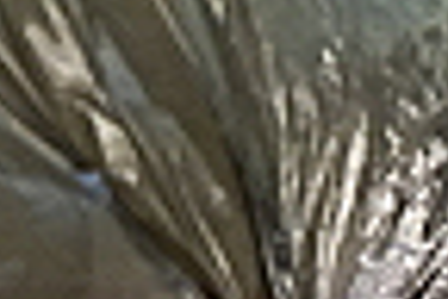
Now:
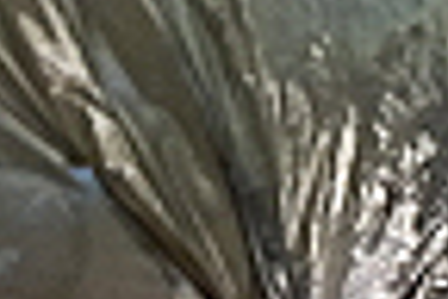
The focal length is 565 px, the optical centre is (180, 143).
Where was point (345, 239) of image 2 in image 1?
[351, 246]
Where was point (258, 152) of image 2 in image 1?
[263, 158]
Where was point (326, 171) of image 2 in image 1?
[333, 177]
